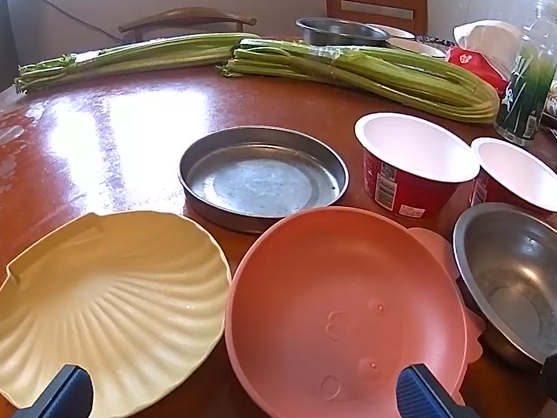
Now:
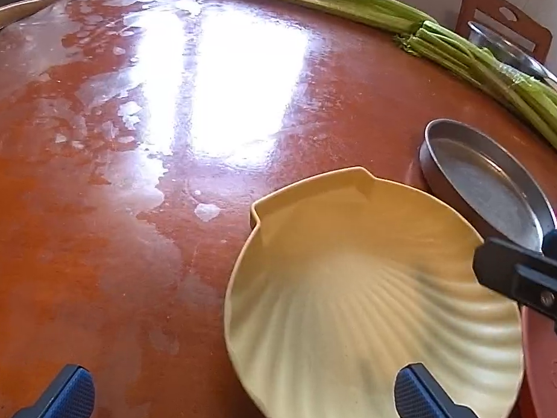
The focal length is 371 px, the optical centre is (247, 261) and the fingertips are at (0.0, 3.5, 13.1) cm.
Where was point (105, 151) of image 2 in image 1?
out of view
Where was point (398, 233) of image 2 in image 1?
[133, 249]
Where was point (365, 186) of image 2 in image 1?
[99, 224]
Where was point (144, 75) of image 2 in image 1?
out of view
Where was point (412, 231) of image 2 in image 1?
[144, 244]
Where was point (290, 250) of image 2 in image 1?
[48, 287]
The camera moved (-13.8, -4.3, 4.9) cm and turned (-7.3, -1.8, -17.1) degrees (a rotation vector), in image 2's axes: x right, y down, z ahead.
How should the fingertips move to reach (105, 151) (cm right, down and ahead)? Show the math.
Match in image 1: out of view, so can't triangulate
Depth by eye ≈ 19.7 cm
Right of the camera ≈ -8.3 cm
Down from the camera ≈ -6.4 cm
Offset = (right, down, depth) - fingertips = (-8.3, -6.4, 19.7) - (0.0, 3.5, 13.1) = (-8.3, -9.9, 6.6) cm
Between the fingers? no
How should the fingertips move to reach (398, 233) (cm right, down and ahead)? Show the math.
Match in image 1: (133, 249)
Lens distortion: small
With the camera's turn undone = (133, 249) rotated by (7.3, 1.8, 17.1) degrees = (159, 170)
Parallax in x = 159 - 398 = -239 px
Pixels from centre = 159 - 247 = -88 px
Depth = (focal length · move right - pixels from centre · move ahead) / parallax = (371 · (-13.8) - (-88) · 4.9) / (-239) = (-5119.8 - (-431.2)) / (-239) = -4688.6 / (-239) = 19.6 cm
Right of the camera ≈ 8.5 cm
Down from the camera ≈ -1.6 cm
Offset = (right, down, depth) - fingertips = (8.5, -1.6, 19.6) - (0.0, 3.5, 13.1) = (8.5, -5.1, 6.5) cm
Between the fingers? no
